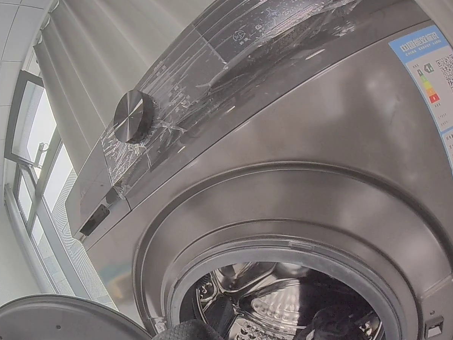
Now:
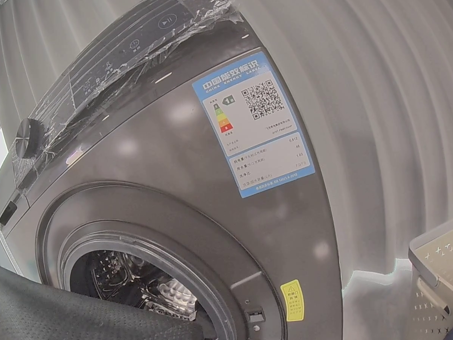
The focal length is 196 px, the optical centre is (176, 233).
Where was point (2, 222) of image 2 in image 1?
[84, 233]
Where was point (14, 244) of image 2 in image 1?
[100, 260]
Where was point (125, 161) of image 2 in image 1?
[313, 131]
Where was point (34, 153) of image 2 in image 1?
[147, 133]
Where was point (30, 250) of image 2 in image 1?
[125, 266]
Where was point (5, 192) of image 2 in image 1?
[92, 194]
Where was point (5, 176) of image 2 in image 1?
[92, 175]
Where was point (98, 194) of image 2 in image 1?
[256, 183]
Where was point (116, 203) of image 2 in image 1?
[288, 194]
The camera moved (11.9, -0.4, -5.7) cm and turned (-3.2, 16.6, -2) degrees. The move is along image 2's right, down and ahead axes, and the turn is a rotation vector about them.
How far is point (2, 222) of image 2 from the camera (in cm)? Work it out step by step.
Same point in image 1: (84, 233)
Lens distortion: too large to triangulate
Depth ≈ 34.4 cm
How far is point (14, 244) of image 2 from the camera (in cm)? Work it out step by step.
Same point in image 1: (100, 260)
Lens distortion: too large to triangulate
Depth ≈ 35.8 cm
